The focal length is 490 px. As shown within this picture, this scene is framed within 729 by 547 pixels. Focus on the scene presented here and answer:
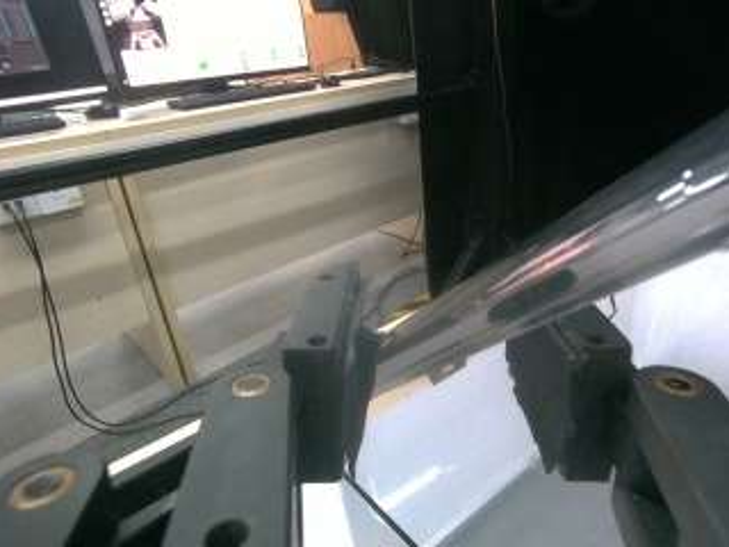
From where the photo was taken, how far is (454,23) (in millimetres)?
1187

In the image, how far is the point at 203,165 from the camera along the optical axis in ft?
4.283

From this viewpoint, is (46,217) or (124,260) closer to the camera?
(46,217)

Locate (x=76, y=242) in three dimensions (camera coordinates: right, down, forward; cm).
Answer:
(-65.8, -7.1, 115.2)

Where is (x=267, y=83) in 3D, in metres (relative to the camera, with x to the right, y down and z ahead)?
(-0.313, -0.619, 1.614)

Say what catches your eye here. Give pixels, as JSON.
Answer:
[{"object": "lid", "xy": [677, 194]}]

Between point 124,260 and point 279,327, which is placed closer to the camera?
point 124,260

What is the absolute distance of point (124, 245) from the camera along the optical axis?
1228 millimetres

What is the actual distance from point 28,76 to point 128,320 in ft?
2.210

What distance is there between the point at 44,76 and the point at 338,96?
76.2cm

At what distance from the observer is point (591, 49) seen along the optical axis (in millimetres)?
1149

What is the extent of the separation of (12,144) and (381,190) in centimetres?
102.2

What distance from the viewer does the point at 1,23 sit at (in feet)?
4.033

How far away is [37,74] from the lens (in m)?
1.299

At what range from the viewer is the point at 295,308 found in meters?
1.823

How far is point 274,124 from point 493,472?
0.874m

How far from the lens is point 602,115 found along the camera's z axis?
119.5cm

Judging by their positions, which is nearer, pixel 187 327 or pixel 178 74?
pixel 178 74
